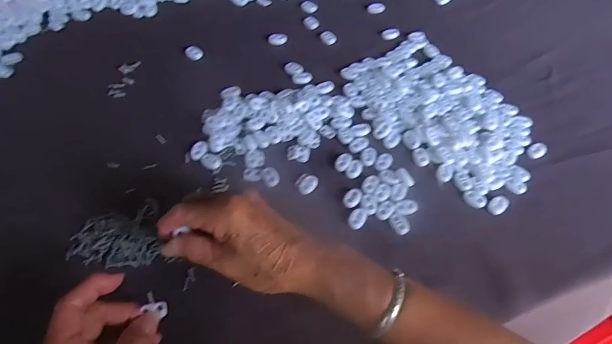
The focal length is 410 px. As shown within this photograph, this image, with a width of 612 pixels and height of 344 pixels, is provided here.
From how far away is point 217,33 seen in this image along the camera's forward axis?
1.865 feet

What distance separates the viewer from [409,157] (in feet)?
1.494

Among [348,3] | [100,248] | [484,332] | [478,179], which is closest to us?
[484,332]

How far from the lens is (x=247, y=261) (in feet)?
0.975

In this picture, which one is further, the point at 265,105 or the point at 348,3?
the point at 348,3

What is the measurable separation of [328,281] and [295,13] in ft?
1.428

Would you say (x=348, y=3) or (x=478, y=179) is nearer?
(x=478, y=179)

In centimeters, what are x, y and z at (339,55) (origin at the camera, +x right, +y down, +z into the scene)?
(4.6, -15.7, 55.6)

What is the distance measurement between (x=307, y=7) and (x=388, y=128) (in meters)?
0.258

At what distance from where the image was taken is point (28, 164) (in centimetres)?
52.5

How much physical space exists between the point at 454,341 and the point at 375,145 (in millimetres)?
243

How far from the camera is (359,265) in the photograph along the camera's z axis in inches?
11.79

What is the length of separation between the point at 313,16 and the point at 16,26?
0.398 meters

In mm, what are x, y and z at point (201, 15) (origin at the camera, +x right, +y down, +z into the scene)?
(-151, -226, 596)

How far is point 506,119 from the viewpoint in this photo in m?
0.494

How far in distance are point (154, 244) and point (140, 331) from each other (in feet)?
0.322

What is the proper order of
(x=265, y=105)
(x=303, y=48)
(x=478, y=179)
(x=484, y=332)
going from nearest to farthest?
(x=484, y=332), (x=478, y=179), (x=265, y=105), (x=303, y=48)

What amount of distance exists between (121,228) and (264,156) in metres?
0.159

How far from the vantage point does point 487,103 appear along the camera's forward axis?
20.06 inches

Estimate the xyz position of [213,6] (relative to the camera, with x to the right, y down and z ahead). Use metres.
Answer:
(-0.135, -0.243, 0.607)

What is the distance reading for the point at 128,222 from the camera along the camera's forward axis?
0.384 meters

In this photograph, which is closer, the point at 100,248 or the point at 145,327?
the point at 145,327

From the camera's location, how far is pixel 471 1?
0.677 metres
